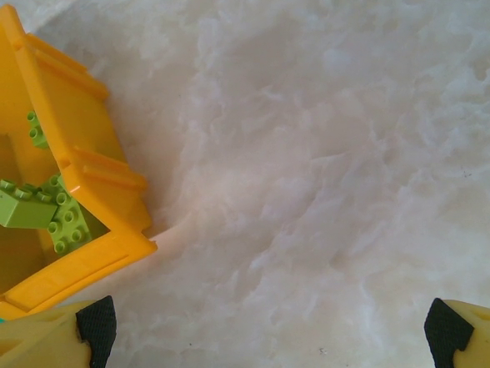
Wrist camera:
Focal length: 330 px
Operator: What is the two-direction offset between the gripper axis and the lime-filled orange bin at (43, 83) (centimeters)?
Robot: Left by 13.6 cm, up by 4.7 cm.
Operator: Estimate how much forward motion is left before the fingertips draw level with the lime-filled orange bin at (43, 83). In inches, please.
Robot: ~5.5 in.
